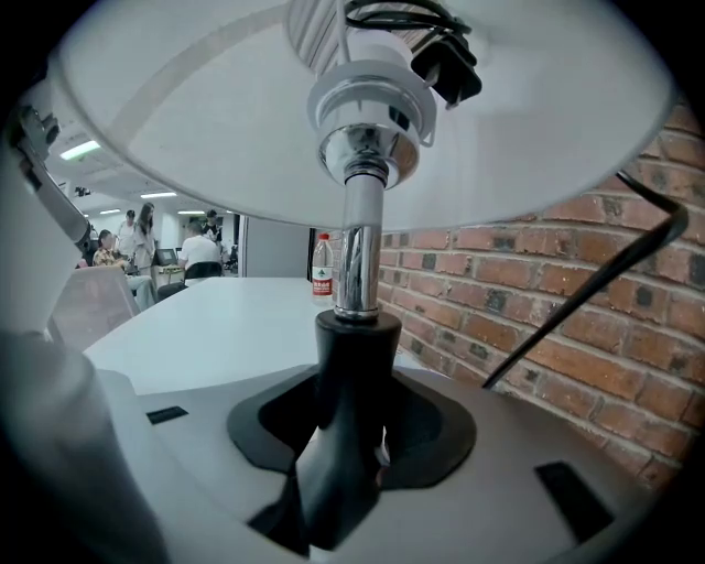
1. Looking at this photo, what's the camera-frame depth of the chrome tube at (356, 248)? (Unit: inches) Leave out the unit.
2.5
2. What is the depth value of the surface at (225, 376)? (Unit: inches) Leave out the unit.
6.8
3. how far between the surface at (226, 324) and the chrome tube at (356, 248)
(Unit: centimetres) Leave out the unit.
39.8
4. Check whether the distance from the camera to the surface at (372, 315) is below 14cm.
yes
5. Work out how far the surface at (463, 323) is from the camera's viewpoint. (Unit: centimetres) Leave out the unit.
31.3
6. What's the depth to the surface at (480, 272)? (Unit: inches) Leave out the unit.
11.1
